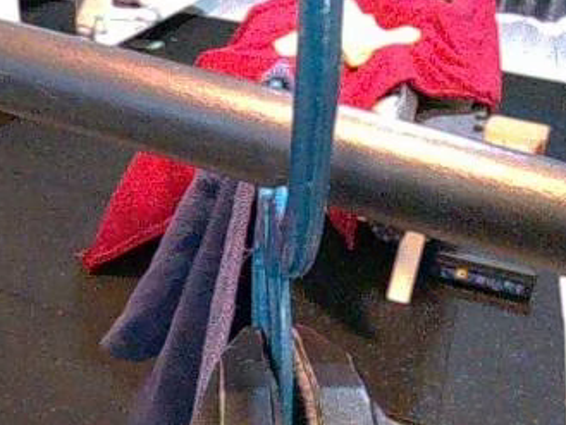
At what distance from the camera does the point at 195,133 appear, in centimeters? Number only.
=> 14.0
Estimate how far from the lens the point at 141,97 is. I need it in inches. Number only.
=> 5.5
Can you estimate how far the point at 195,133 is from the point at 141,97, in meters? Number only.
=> 0.013
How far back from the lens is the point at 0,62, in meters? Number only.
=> 0.144
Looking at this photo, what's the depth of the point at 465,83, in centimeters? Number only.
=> 143.6
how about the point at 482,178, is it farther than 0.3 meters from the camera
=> nope
